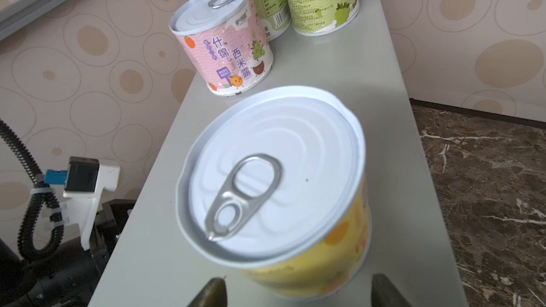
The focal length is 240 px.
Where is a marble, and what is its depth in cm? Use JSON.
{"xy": [539, 193], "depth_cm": 42.5}
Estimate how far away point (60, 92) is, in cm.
52.8
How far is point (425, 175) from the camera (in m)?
0.14
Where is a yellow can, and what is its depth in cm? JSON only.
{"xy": [273, 209], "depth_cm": 7.9}
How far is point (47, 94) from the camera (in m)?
0.51
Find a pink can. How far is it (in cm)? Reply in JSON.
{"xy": [216, 28], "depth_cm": 18.5}
